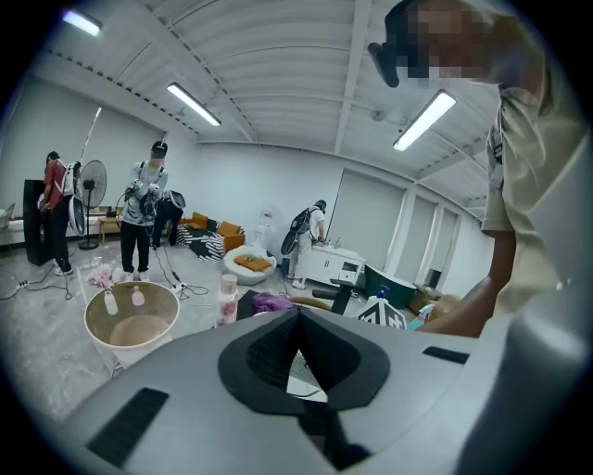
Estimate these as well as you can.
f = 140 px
**Out of the spot at pixel [303, 195] and the spot at pixel [321, 133], which one is the farther away?**
the spot at pixel [303, 195]

**Looking at this photo, is the spot at pixel [311, 148] or the spot at pixel [191, 297] farther from where the picture was taken?**
the spot at pixel [311, 148]

**Need depth of the spot at pixel [232, 246] from the camera. Round it.**
roughly 2.8m

**For this image, determine the depth of the spot at pixel [238, 139]. Round it.**
roughly 2.9m

**distance from the spot at pixel [232, 246] to the spot at pixel [238, 139]? Round it.**
roughly 2.6m

**Need depth of the spot at pixel [421, 219] from the camera. Round it.**
roughly 2.7m

